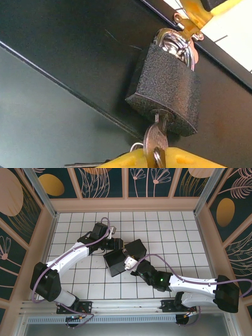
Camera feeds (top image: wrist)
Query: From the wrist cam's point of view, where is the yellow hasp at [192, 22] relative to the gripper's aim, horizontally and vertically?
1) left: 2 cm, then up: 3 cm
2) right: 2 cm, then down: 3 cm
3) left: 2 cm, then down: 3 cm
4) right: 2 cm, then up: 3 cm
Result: 4
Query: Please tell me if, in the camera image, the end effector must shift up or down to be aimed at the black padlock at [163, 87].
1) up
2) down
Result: 1
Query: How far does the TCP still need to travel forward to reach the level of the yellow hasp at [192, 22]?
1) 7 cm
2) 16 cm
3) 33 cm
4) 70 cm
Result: 1
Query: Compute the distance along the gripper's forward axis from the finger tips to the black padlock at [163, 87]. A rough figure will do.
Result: 2 cm.
